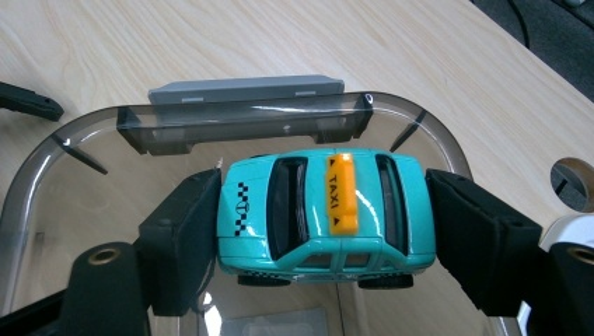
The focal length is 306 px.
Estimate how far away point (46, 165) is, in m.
0.107
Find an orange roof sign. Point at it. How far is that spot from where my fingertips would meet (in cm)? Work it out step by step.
Where the fingertips would meet: pixel (320, 185), depth ~ 11.2 cm
Orange roof sign: pixel (345, 195), depth ~ 7.3 cm
Ahead = object depth - fingertip depth = 7.3 - 11.2 = -3.9 cm
Right of the fingertips ~ 0.3 cm
Down from the fingertips ~ 0.0 cm
Distance = sqrt(ahead**2 + right**2 + down**2) = sqrt((-3.9)**2 + 0.3**2 + 0.0**2) = 3.9 cm
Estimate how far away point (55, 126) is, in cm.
24.4
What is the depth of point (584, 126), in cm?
27.9
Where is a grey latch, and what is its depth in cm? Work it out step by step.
Pixel: (245, 90)
Edge pixels: (148, 94), (343, 84)
Span in pixels = sqrt((343 - 148)**2 + (94 - 84)**2) = 195 px
Real span ~ 9.0 cm
Distance from the camera = focal length * real span / span in pixels = 306 * 9.0 / 195 = 14.1 cm
